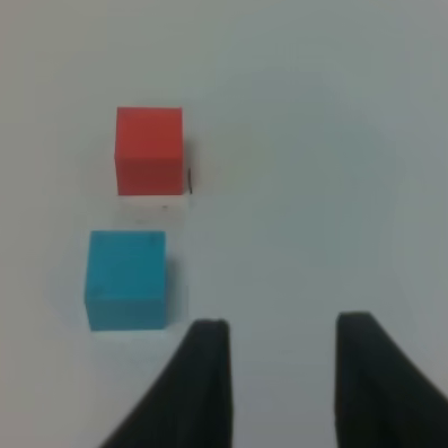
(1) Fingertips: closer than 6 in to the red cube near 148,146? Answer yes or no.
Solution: No.
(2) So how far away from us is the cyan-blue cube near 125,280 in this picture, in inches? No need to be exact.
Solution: 14
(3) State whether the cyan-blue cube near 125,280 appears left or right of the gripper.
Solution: left
